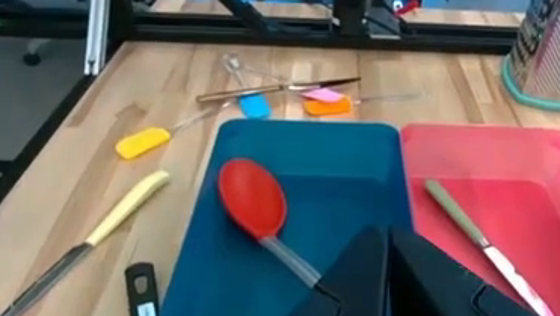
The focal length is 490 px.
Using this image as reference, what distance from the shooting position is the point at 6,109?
220.9 centimetres

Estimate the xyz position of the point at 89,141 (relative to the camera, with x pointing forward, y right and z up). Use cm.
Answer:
(60.5, -21.8, 1.9)

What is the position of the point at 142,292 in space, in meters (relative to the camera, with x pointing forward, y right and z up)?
(0.421, -0.111, -0.111)

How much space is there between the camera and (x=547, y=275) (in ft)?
1.380

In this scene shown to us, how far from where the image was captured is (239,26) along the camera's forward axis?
2.675 ft

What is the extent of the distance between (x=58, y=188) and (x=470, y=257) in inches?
16.70

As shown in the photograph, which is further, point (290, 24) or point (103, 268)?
point (290, 24)

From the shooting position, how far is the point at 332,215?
0.498 metres

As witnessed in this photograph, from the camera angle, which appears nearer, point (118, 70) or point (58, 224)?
point (58, 224)

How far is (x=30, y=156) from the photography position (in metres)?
0.585

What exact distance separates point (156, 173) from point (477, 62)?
50.8 centimetres

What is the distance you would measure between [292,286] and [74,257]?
0.197m

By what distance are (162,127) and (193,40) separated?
0.231 m

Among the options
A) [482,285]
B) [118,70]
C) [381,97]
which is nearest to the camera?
[482,285]

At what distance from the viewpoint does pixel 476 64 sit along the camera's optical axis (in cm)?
73.2

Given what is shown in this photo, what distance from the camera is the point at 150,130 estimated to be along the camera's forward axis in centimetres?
61.0

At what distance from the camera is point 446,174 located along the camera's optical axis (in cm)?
53.2

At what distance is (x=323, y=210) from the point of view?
50.2cm

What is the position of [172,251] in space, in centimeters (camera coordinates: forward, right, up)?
(46.9, -9.7, -8.6)

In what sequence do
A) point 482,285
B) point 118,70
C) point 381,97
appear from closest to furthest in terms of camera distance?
point 482,285 < point 381,97 < point 118,70

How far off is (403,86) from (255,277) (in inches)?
14.84

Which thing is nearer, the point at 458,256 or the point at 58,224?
the point at 458,256

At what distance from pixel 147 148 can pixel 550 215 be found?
0.449 meters
